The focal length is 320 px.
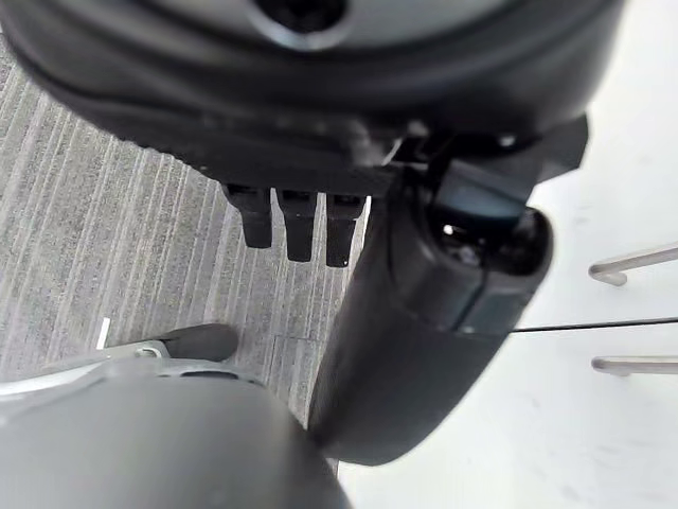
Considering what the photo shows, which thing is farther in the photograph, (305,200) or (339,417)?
(305,200)

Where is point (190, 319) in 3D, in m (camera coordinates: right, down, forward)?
(-0.292, 0.094, 0.569)

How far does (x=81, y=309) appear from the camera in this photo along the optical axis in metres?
0.520

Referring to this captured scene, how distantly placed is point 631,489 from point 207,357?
561 mm

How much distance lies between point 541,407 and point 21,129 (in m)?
0.824

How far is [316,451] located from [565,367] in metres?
0.229

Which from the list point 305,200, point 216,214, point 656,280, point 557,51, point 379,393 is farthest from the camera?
point 216,214

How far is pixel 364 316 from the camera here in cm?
6.3

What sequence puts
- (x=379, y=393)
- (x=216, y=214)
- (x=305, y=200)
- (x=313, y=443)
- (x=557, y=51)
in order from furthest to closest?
(x=216, y=214), (x=305, y=200), (x=313, y=443), (x=379, y=393), (x=557, y=51)

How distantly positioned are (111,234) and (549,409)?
25.70 inches

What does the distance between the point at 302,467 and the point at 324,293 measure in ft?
1.959

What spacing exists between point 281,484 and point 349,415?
24 mm

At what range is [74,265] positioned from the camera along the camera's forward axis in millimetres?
520

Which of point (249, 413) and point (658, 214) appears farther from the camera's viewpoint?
point (658, 214)

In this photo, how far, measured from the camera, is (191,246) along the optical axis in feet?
1.906

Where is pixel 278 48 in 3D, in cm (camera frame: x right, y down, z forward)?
(-1.0, -2.9, 4.2)

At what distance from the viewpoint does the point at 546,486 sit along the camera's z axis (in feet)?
0.797

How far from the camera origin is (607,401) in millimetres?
212

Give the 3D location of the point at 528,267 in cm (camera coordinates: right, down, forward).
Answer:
(3.0, 0.0, 5.6)

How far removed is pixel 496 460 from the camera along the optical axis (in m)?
0.292

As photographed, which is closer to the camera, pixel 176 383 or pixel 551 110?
pixel 551 110

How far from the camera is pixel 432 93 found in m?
0.046

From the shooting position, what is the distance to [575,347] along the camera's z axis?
0.237m
